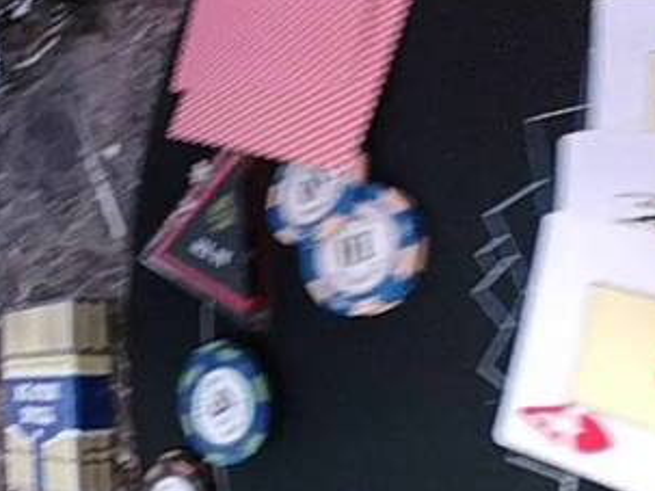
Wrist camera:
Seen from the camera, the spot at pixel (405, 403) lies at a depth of 21.4 centimeters.
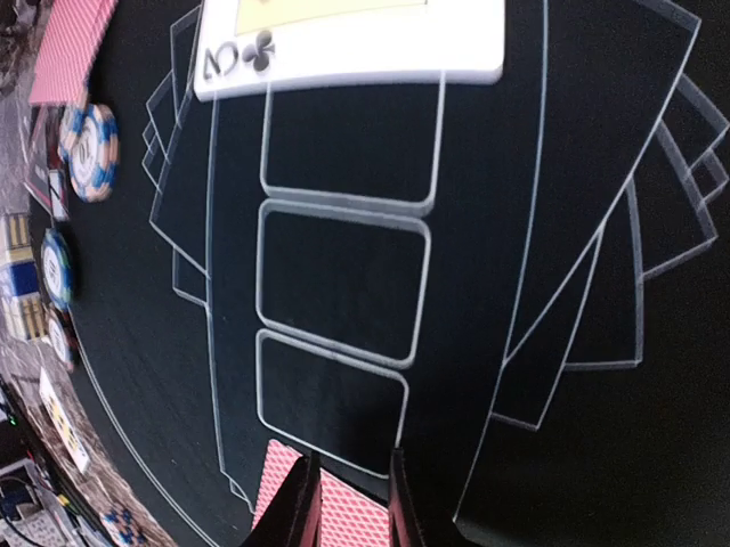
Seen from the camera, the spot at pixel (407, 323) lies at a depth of 8.5 centimeters.
